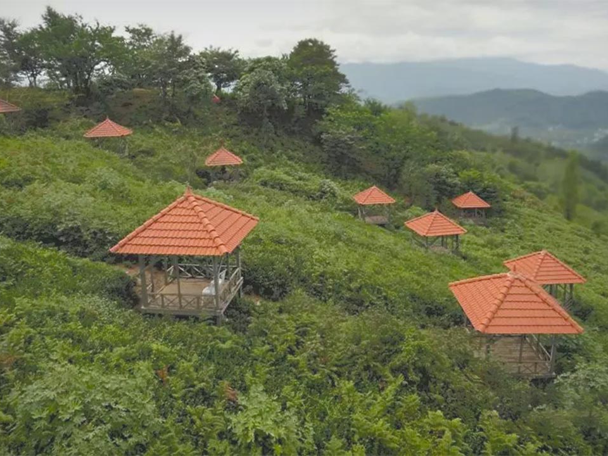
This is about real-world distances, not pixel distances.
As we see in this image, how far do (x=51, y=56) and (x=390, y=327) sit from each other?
30.3 meters

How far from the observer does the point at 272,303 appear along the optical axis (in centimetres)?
1144

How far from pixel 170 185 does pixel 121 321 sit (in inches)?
434

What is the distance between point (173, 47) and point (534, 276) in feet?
96.5

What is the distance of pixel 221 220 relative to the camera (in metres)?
11.1

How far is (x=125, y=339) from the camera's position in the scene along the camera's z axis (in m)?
8.97

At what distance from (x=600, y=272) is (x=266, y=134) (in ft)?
78.5

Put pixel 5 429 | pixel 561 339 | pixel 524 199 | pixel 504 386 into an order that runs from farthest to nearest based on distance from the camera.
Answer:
pixel 524 199, pixel 561 339, pixel 504 386, pixel 5 429

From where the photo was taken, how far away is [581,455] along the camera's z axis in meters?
8.42

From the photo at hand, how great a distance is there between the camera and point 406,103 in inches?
1308

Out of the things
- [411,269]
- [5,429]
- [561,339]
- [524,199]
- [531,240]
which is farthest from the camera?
[524,199]

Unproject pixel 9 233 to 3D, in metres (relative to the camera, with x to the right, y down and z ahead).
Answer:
(-8.46, 0.15, 12.58)

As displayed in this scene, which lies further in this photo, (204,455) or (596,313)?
(596,313)

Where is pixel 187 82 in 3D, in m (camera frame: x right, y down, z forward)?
(-8.82, -11.08, 33.19)

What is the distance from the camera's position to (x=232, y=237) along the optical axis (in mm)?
10707

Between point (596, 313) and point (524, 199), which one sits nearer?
point (596, 313)

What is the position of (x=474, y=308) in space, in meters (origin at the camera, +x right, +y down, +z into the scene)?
(4.50, 2.11, 11.47)

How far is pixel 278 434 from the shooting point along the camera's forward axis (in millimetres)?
7108

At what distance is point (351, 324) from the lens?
34.6 ft

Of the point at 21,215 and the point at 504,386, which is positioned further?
the point at 21,215

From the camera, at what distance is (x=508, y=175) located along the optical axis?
36916 mm

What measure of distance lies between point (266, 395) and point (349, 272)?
22.1ft

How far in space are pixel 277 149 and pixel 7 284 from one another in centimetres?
2476
